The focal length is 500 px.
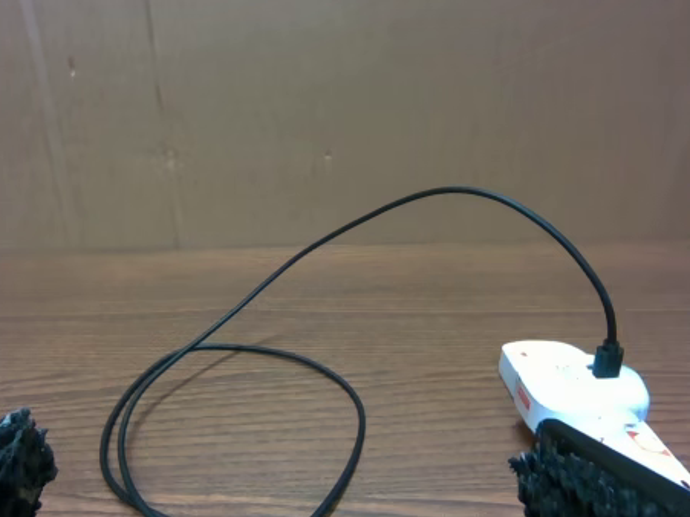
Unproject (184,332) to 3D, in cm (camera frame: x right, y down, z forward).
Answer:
(-15.1, 7.0, 45.3)

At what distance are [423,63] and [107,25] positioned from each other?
1.162ft

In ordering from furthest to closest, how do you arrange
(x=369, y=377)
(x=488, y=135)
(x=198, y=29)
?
(x=488, y=135) > (x=198, y=29) > (x=369, y=377)

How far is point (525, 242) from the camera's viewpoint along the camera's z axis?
64.7cm

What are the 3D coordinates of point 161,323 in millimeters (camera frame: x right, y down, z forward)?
(-179, 63, 467)

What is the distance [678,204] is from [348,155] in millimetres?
412

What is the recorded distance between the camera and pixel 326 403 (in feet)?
1.218

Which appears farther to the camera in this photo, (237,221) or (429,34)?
(237,221)

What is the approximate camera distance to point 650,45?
57.6 cm

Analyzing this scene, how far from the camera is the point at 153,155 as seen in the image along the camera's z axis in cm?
58.5

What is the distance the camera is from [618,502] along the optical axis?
0.245 feet

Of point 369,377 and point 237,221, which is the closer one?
point 369,377

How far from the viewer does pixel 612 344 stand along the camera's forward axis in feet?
0.992

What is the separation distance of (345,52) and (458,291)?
0.948ft

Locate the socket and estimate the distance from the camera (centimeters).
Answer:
(566, 381), 31.3 centimeters

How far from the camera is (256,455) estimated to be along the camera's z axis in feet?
1.065

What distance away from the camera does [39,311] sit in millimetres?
485

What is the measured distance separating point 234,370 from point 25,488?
0.330 meters
